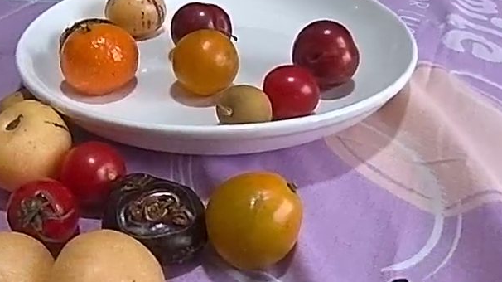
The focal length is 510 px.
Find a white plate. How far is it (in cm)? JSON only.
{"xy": [269, 6], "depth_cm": 40.1}
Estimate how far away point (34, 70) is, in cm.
29.3
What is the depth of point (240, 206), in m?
0.190
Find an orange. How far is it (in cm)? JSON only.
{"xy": [99, 54], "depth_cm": 28.5}
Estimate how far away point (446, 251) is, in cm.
20.4
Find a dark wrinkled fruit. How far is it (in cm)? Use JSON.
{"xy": [159, 211], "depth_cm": 20.4}
